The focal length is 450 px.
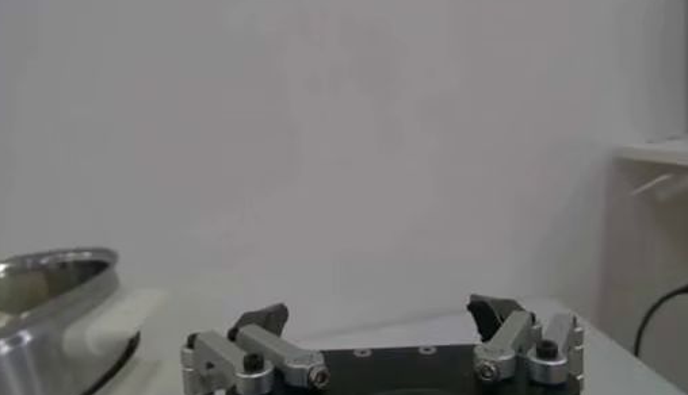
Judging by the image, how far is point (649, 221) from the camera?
701 millimetres

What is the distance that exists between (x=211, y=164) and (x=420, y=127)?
12.13 inches

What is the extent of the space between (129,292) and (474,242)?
1.655 ft

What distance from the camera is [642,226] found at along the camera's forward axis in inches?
27.89

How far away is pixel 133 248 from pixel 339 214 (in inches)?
12.00

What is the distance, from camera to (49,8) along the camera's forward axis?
1.948 feet

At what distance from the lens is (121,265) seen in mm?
658

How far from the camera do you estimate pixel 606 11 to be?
0.653m

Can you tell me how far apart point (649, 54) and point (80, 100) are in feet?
2.729

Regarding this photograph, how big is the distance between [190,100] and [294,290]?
31.6 cm

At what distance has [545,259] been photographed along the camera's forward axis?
71.5 cm

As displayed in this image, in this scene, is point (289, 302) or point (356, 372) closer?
point (356, 372)

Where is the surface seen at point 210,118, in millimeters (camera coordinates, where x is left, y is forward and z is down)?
(187, 634, -111)

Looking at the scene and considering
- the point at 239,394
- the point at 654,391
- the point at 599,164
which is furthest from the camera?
the point at 599,164

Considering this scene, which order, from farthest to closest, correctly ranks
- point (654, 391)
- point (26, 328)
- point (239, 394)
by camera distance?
point (654, 391), point (26, 328), point (239, 394)

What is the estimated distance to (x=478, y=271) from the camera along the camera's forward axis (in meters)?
0.709

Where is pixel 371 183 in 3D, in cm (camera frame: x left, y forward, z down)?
(-4.2, 67.2, -2.1)

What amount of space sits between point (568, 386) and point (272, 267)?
0.569 meters

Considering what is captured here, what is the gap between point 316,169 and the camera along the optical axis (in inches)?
26.03

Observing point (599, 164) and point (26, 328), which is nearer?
point (26, 328)

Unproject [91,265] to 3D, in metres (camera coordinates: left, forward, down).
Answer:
(0.262, 0.466, 0.071)

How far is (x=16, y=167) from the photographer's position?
0.615 meters

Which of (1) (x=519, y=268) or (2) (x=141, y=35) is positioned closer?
(2) (x=141, y=35)
